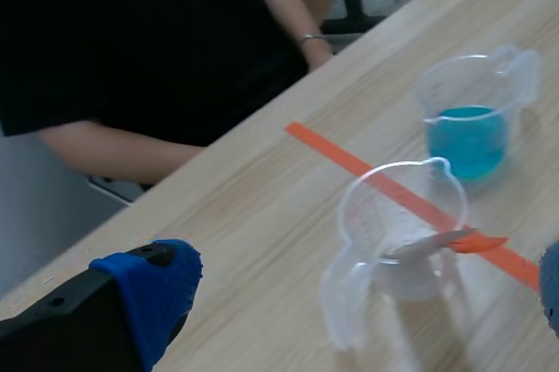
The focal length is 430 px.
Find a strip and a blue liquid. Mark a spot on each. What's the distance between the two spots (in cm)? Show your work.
Strip: at (521, 268), depth ~ 36.0 cm
Blue liquid: at (472, 144), depth ~ 38.5 cm
Offset across the image ~ 11.5 cm
Depth offset = 38.5 - 36.0 = 2.5 cm
Total distance = sqrt(offset across the image**2 + depth offset**2) = sqrt(11.5**2 + 2.5**2) = 11.8 cm
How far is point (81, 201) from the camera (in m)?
0.828
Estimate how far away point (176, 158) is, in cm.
68.4
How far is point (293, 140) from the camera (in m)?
0.525
